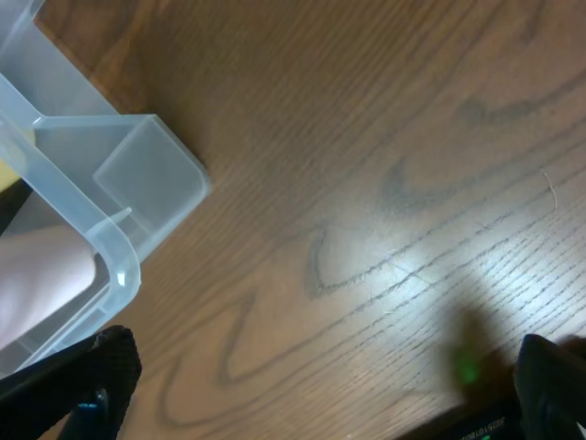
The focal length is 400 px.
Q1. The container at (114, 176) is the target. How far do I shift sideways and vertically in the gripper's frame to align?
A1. left by 0.161 m and down by 0.026 m

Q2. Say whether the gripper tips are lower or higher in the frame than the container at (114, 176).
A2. lower

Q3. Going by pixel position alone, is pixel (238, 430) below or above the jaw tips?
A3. below

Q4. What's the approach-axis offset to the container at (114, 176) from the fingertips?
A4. 0.217 m

